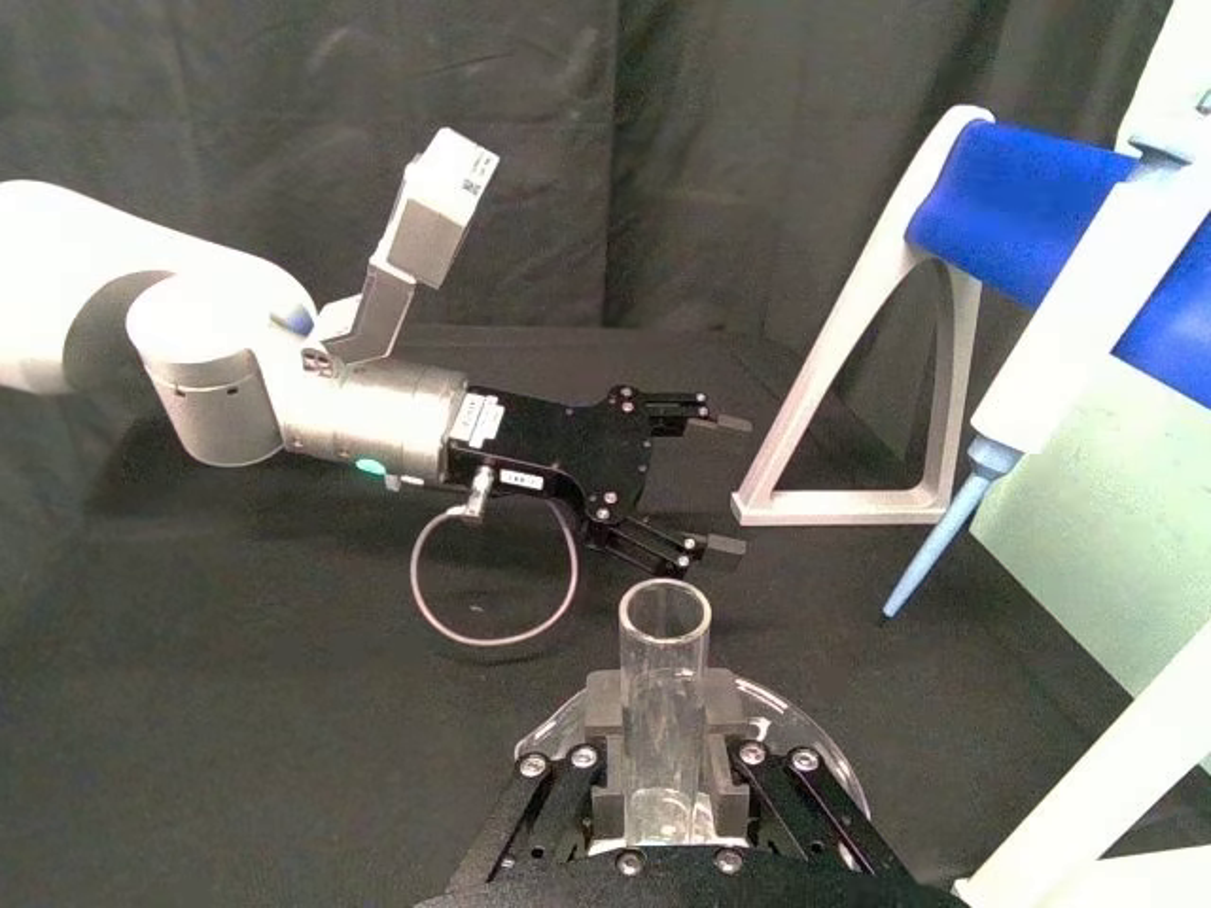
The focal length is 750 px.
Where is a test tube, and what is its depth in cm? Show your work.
Position in the image: (663, 613)
Opposite edges: (623, 712), (704, 712)
Apparent span = 704 - 623 = 81 px
Actual span ≈ 1.6 cm
Depth = focal length · actual span / apparent span = 750 · 1.6 / 81 = 14.8 cm
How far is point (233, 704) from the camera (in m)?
0.35
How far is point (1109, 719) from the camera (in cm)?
40.7
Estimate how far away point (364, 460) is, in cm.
35.9
